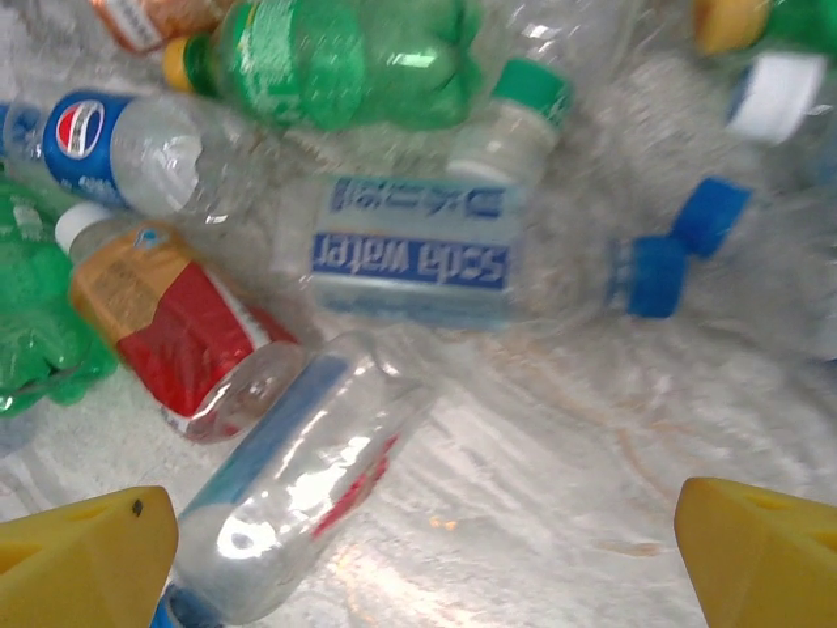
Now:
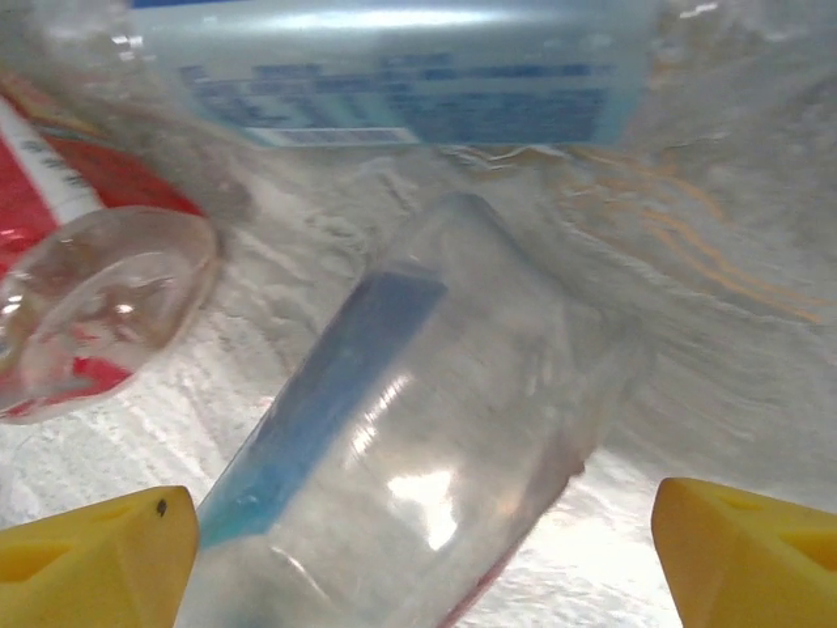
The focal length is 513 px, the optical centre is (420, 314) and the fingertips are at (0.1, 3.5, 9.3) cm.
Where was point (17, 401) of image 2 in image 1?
[205, 431]
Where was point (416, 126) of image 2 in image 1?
[417, 321]
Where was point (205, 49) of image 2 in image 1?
[339, 288]
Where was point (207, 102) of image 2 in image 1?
[329, 303]
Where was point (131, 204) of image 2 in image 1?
[279, 340]
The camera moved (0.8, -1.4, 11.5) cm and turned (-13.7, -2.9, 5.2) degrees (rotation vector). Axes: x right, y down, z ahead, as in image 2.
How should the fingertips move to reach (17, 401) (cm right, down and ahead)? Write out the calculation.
Match in image 1: (205, 431)
Lens distortion: small
With the camera's turn undone = (205, 431) rotated by (13.7, 2.9, -5.2) degrees = (246, 322)
Parallax in x = 246 - 17 = 229 px
Pixels from centre = 246 - 420 = -174 px
Depth = (focal length × move right - pixels from centre × move ahead) / parallax = (513 × 0.8 - (-174) × 11.5) / 229 = (410.4 - (-2001)) / 229 = 2411.4 / 229 = 10.5 cm
Right of the camera ≈ -8.4 cm
Down from the camera ≈ 1.8 cm
Offset = (right, down, depth) - fingertips = (-8.4, 1.8, 10.5) - (0.1, 3.5, 9.3) = (-8.5, -1.7, 1.2) cm
Would the fingertips close on that exact spot? no
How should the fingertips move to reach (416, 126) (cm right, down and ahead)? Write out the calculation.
Match in image 1: (417, 321)
Lens distortion: small
With the camera's turn undone = (417, 321) rotated by (13.7, 2.9, -5.2) degrees = (438, 195)
Parallax in y = 195 - 126 = 69 px
Pixels from centre = 195 - 314 = -119 px
Depth = (focal length × move down - pixels from centre × move ahead) / parallax = (513 × (-1.4) - (-119) × 11.5) / 69 = (-718.2 - (-1368.5)) / 69 = 650.3 / 69 = 9.4 cm
Right of the camera = (x - centre x) × depth / focal length = (416 - 420) × 9.4 / 513 = -0.1 cm
Down from the camera = (y - centre y) × depth / focal length = (126 - 314) × 9.4 / 513 = -3.4 cm
Offset = (right, down, depth) - fingertips = (-0.1, -3.4, 9.4) - (0.1, 3.5, 9.3) = (-0.2, -6.9, 0.1) cm
Would the fingertips close on that exact spot? no
